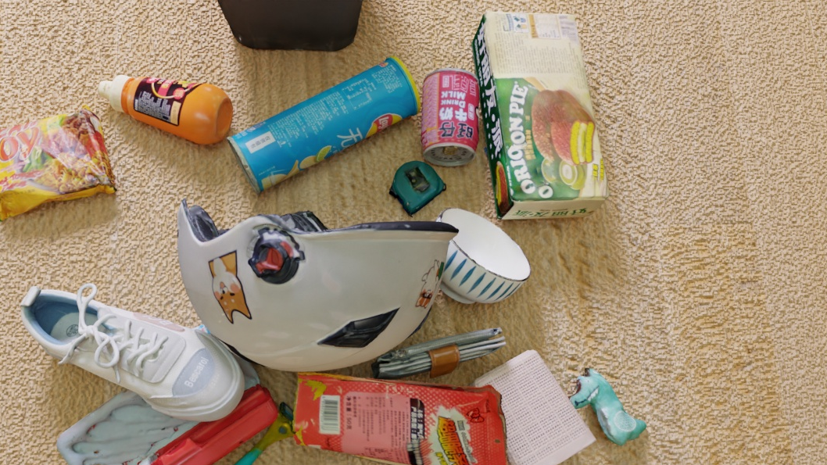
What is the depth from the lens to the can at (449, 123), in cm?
82.2
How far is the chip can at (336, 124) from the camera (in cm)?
80.5
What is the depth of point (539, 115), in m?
0.790
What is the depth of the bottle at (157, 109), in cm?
80.1
